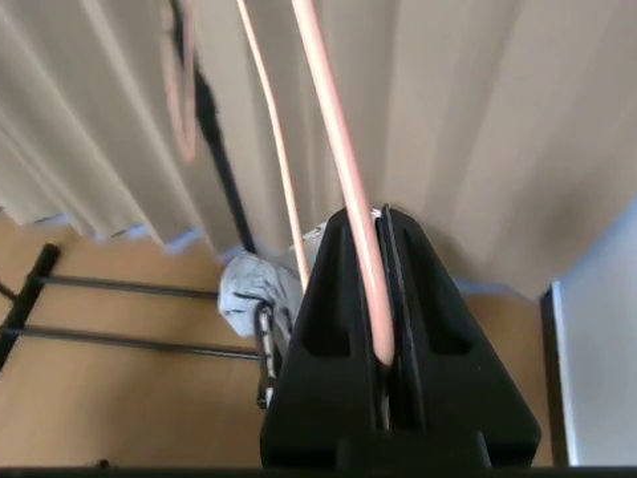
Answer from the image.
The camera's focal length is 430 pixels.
**Question:** Please tell me the depth of the spot at pixel x=142, y=271 as seen from the camera. Give it in cm. Number only.
**Answer:** 121.4

**Question:** Please tell me the depth of the spot at pixel x=98, y=19 as seen from the camera. Give it in cm. Number only.
**Answer:** 74.8

**Question:** Please tell me the depth of the spot at pixel x=315, y=185 as seen from the camera. Give it in cm. Number only.
**Answer:** 95.5

**Question:** Please tell me the depth of the spot at pixel x=13, y=256 as seen from the camera. Give it in cm. Number only.
**Answer:** 124.9

